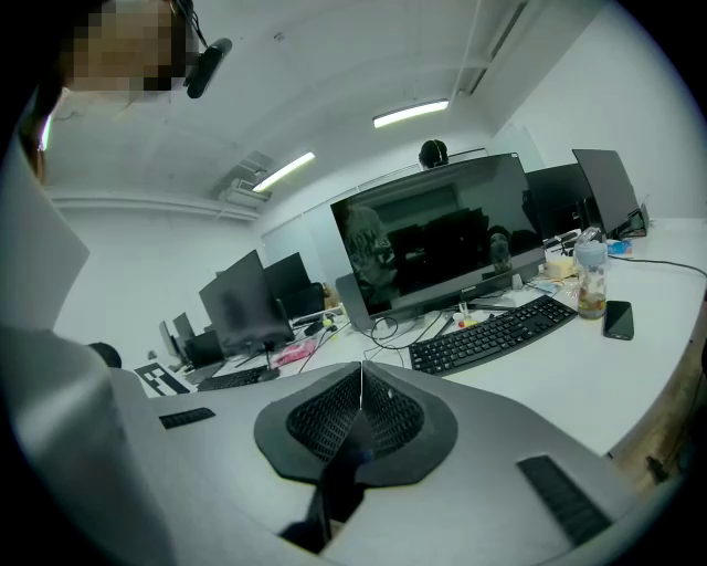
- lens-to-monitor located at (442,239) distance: 1.4 ft
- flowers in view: N
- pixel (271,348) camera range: 2.6 ft
